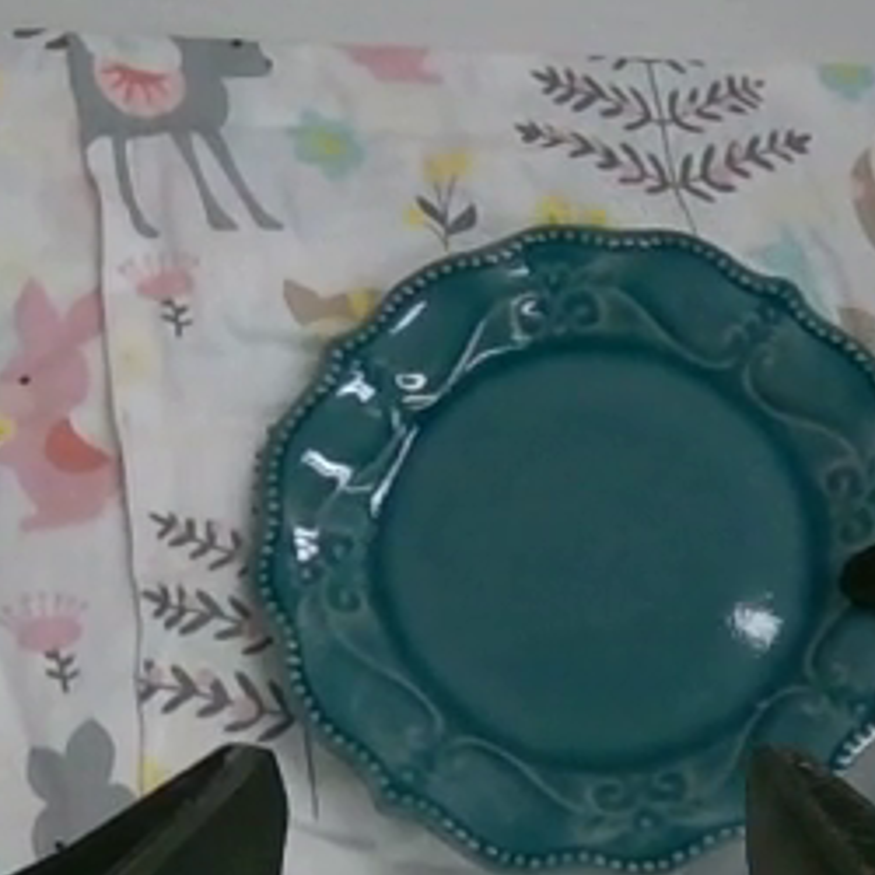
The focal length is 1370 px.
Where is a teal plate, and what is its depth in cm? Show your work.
Pixel: (568, 498)
Endpoints: (308, 718), (873, 369)
Size in pixels = sqrt((873 - 308)^2 + (718 - 369)^2) = 664 px
True size: about 20.4 cm
Depth = focal length * true size / size in pixels = 1370 * 20.4 / 664 = 42.1 cm
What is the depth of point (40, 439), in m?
0.40
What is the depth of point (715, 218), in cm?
48.8
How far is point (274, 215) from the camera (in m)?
0.44
